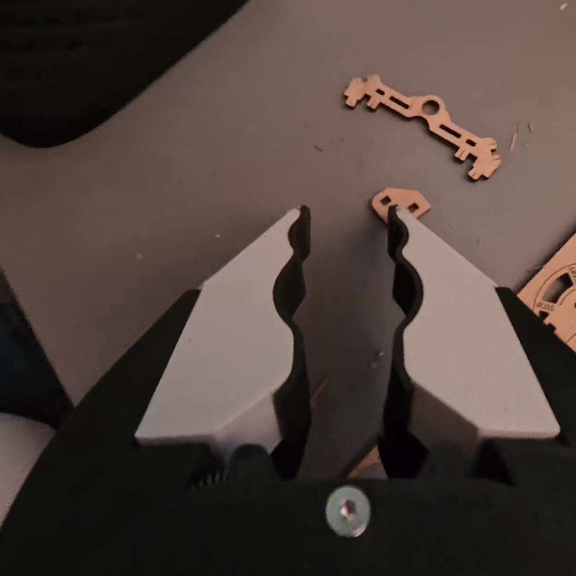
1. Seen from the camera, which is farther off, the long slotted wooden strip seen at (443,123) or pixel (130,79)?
pixel (130,79)
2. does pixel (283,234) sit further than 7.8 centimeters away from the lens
yes
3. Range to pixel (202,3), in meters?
0.186
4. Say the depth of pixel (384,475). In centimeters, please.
14.7
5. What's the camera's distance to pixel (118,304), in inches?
7.6
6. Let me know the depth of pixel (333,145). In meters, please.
0.168
